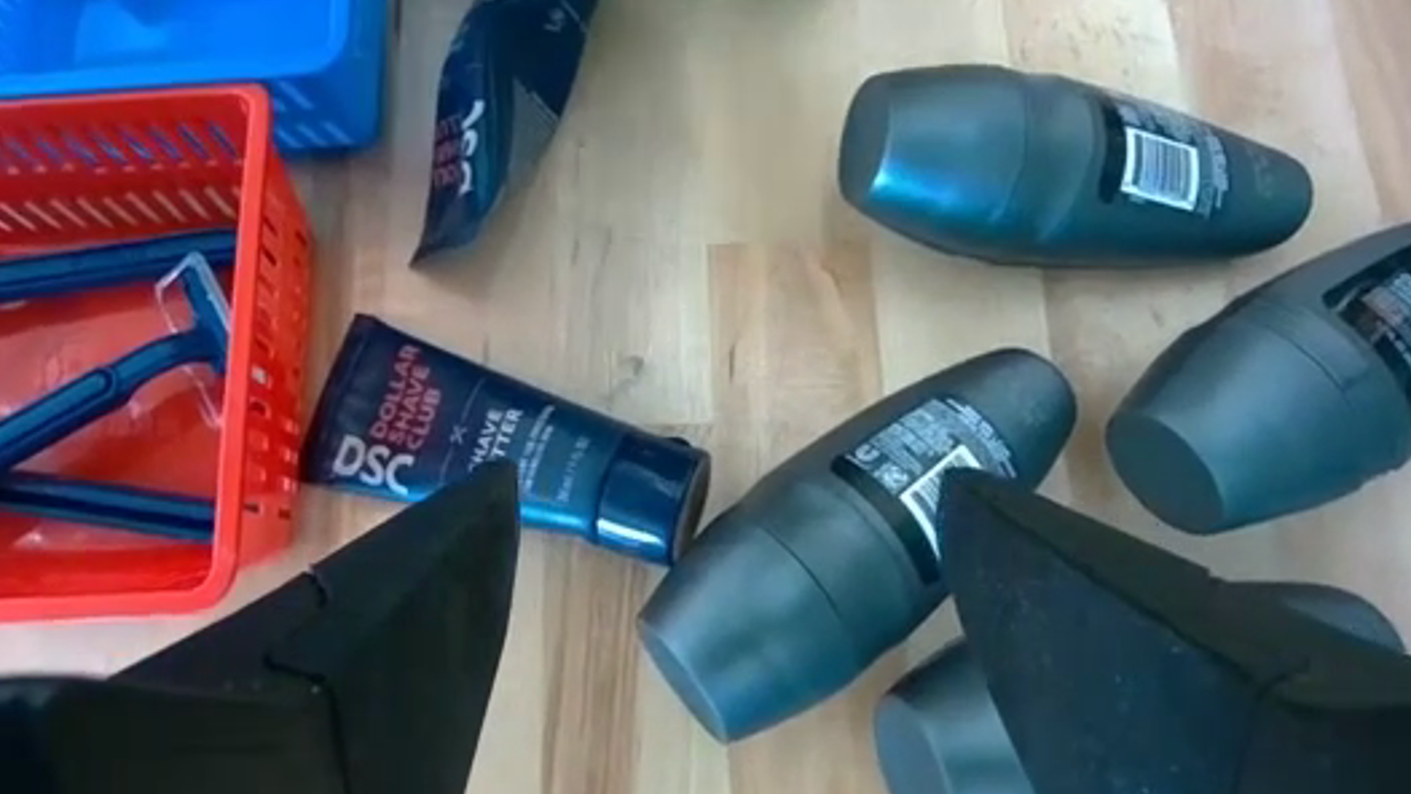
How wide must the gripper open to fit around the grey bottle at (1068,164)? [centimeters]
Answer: 4.3
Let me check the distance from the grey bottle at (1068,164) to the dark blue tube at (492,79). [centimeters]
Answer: 13.6
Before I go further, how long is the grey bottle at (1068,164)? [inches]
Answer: 4.5
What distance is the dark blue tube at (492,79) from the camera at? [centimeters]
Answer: 21.3
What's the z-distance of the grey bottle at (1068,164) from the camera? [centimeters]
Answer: 19.3
